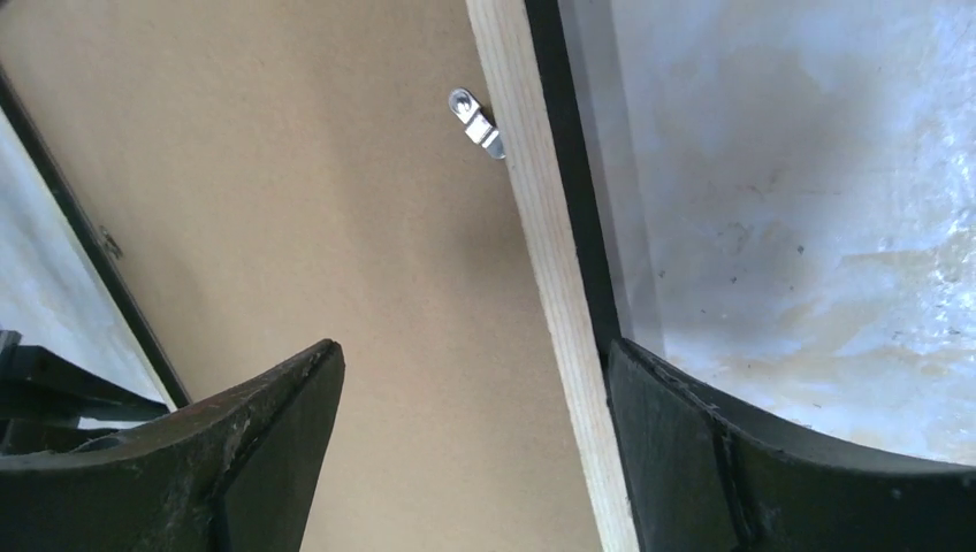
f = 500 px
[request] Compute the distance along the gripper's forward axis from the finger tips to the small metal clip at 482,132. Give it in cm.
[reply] About 4.9 cm.
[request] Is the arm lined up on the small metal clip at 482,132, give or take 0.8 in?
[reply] no
